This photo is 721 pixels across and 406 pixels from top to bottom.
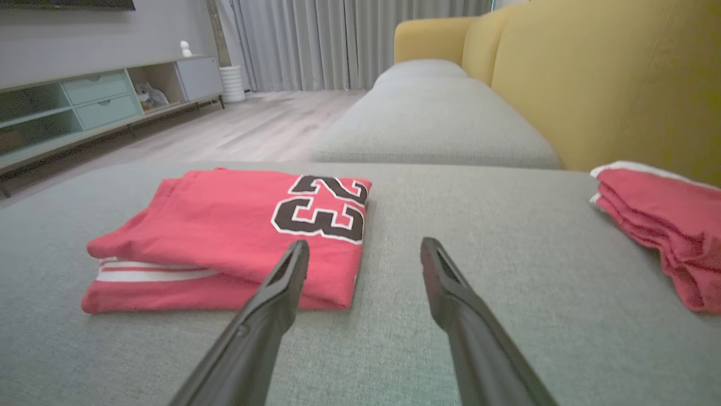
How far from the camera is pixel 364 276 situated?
215 mm

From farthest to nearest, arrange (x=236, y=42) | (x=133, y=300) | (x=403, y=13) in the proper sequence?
(x=236, y=42), (x=403, y=13), (x=133, y=300)

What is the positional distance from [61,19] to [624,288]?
117.00 inches

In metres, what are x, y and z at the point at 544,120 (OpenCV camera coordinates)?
(0.459, -0.262, 0.681)

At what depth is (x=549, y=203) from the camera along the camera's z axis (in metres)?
0.30

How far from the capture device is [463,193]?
0.32m

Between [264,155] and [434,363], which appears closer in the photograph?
[434,363]

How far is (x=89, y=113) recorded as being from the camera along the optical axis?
64.68 inches

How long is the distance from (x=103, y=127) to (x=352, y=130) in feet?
6.59

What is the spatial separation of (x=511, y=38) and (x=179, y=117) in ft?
9.25

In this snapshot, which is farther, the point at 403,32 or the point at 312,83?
the point at 312,83

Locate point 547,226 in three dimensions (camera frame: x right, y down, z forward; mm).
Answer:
(175, 1, 258)

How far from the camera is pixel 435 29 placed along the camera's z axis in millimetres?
2294

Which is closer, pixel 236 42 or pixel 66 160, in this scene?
pixel 66 160

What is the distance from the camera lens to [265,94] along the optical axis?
11.334 feet

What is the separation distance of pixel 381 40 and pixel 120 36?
2451 millimetres

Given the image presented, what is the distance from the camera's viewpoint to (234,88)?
2990 millimetres

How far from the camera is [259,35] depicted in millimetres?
3329

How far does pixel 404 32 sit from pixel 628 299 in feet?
9.29

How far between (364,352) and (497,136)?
57.2 centimetres

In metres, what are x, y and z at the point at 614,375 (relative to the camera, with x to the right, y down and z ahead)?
(0.143, 0.085, 0.149)

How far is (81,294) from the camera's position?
22.0 centimetres

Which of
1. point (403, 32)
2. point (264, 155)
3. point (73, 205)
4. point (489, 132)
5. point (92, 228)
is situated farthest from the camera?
point (403, 32)
